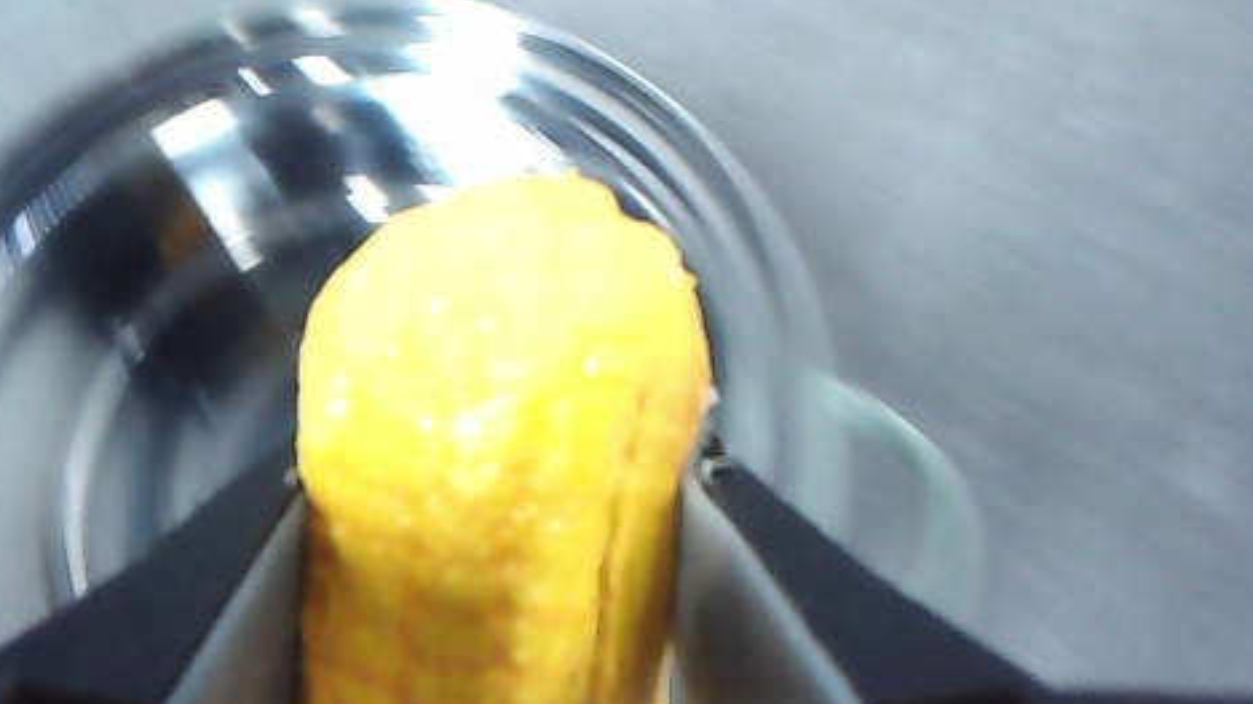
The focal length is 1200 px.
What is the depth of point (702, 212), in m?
0.309
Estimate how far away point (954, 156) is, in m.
0.462
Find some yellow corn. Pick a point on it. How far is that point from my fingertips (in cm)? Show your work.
Where the fingertips would meet: pixel (494, 456), depth ≈ 13.4 cm
Yellow corn: pixel (507, 376), depth ≈ 11.1 cm
Ahead = object depth − fingertip depth = 11.1 − 13.4 = -2.3 cm
Right of the fingertips ≈ 0.1 cm
Down from the fingertips ≈ -1.2 cm
Straight-line distance = √(ahead² + right² + down²) = √((-2.3)² + 0.1² + (-1.2)²) = 2.6 cm
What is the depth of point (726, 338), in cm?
30.4
